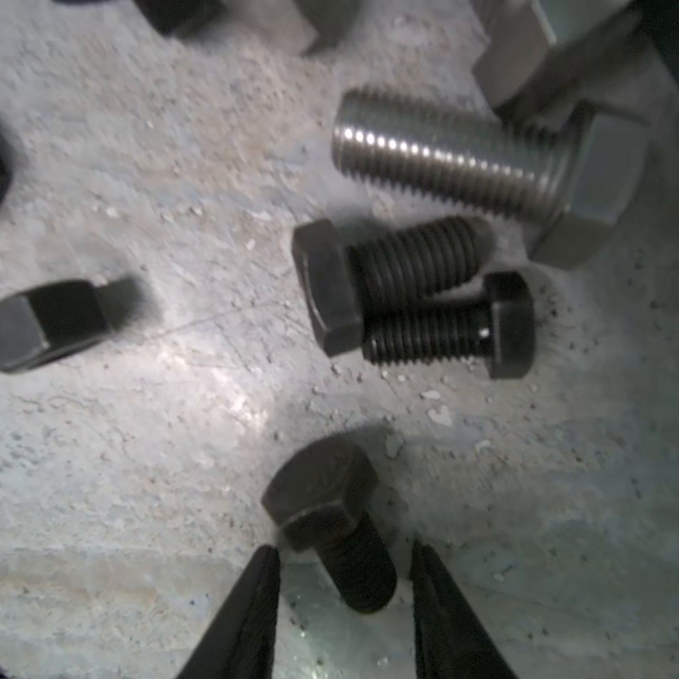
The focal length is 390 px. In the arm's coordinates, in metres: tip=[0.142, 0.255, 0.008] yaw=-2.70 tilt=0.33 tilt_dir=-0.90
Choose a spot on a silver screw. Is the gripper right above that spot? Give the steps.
Silver screw: pixel (481, 169)
Going straight down, the gripper lands at: (334, 568)
Error right in the picture ≈ 0.025 m
Error up in the picture ≈ 0.082 m
Picture right, in the arm's axes = (cos(yaw), sin(yaw)) = (cos(-2.70), sin(-2.70)) = (-0.904, -0.427)
Picture up, in the arm's axes = (-sin(yaw), cos(yaw)) = (0.427, -0.904)
Move = error right × picture right + error up × picture up = 0.025 × (-0.904, -0.427) + 0.082 × (0.427, -0.904) = (0.012, -0.085) m
Target = tip + move = (0.142, 0.255) + (0.012, -0.085) = (0.154, 0.170) m
Distance to move = √(0.012² + (-0.085)²) = 0.086 m
Lined up (within 0.02 m)? 0.086 ≥ 0.02, so no
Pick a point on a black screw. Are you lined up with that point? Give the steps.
Black screw: pixel (329, 519)
Going straight down, the gripper lands at: (334, 568)
Error right in the picture ≈ 0.000 m
Error up in the picture ≈ 0.023 m
Picture right, in the arm's axes = (cos(yaw), sin(yaw)) = (cos(-2.70), sin(-2.70)) = (-0.904, -0.427)
Picture up, in the arm's axes = (-sin(yaw), cos(yaw)) = (0.427, -0.904)
Move = error right × picture right + error up × picture up = 0.000 × (-0.904, -0.427) + 0.023 × (0.427, -0.904) = (0.010, -0.021) m
Target = tip + move = (0.142, 0.255) + (0.010, -0.021) = (0.152, 0.234) m
Distance to move = √(0.010² + (-0.021)²) = 0.023 m
Lined up (within 0.02 m)? 0.023 ≥ 0.02, so no
